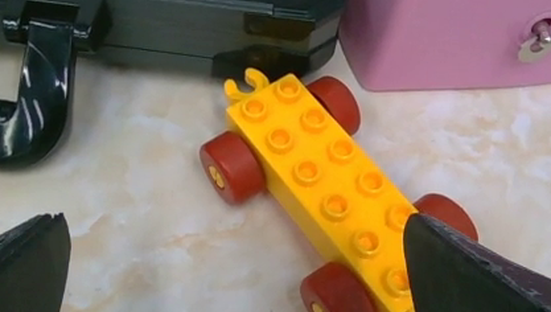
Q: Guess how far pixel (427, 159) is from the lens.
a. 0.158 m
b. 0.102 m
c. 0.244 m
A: c
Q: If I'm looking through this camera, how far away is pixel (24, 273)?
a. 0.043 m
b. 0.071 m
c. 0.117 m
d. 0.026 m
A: c
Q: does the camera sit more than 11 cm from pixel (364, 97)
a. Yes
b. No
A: a
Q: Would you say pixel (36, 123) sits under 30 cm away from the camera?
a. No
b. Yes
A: b
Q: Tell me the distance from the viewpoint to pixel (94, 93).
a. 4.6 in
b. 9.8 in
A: b
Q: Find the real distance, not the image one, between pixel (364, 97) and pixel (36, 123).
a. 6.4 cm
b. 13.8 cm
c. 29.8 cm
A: b
